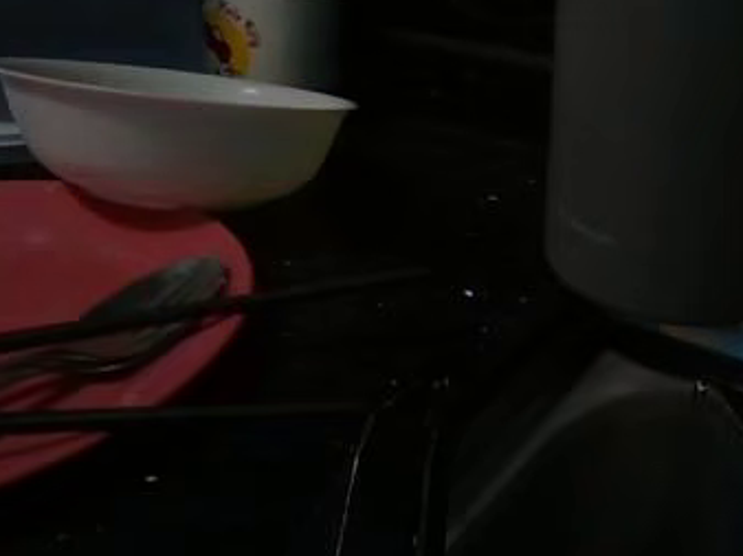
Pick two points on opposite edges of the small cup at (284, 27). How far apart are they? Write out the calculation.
Actual span ~ 7.5 cm
Edges: (202, 21), (338, 32)
Span in the image = sqrt((338 - 202)**2 + (32 - 21)**2) = 136 px
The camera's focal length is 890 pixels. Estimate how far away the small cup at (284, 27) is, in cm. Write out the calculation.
Depth = focal length * actual span / span in the image = 890 * 7.5 / 136 = 49.1 cm
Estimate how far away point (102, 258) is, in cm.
36.9
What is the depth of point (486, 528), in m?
0.304
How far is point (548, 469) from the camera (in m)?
0.337
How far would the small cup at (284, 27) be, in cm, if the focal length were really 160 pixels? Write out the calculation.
Depth = focal length * actual span / span in the image = 160 * 7.5 / 136 = 8.8 cm
